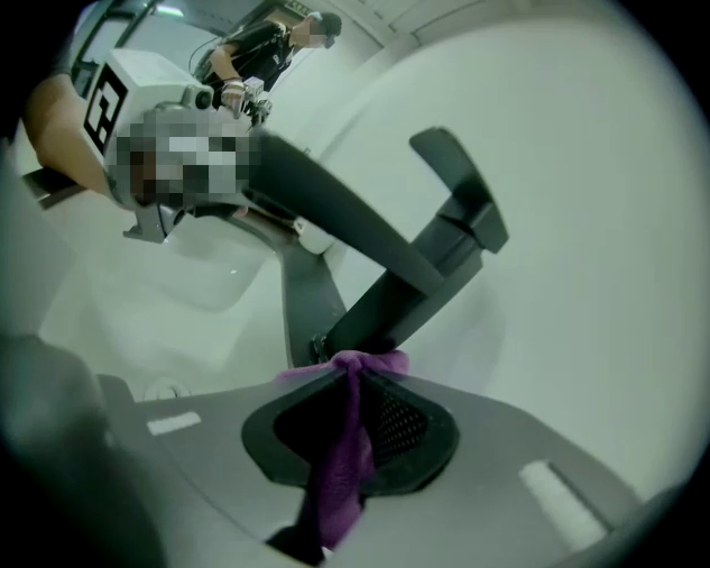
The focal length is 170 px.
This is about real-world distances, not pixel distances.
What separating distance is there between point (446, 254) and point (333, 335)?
0.355ft

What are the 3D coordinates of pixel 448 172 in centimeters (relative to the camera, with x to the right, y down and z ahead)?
(5.6, -6.8, 8.4)

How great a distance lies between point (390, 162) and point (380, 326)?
0.352 metres

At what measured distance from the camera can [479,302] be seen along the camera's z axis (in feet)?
0.430

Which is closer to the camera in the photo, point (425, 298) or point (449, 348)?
point (425, 298)

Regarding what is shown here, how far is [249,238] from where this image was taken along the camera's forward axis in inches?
10.56

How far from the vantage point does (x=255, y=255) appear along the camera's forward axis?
25.8cm

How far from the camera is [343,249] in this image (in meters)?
0.322

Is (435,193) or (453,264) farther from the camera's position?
(435,193)

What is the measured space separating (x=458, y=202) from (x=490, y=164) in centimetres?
15.0

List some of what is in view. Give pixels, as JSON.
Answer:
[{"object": "purple cloth", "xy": [346, 461]}, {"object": "faucet", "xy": [429, 259]}]

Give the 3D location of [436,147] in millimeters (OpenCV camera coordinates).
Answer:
(44, -74, 71)

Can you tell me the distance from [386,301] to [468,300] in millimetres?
87

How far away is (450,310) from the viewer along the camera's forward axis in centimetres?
14.8

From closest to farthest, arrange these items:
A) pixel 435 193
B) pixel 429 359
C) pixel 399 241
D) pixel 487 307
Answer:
pixel 399 241 → pixel 487 307 → pixel 429 359 → pixel 435 193

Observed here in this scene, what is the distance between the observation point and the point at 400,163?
282mm

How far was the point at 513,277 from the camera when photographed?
11.4 centimetres

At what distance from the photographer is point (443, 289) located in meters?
0.102
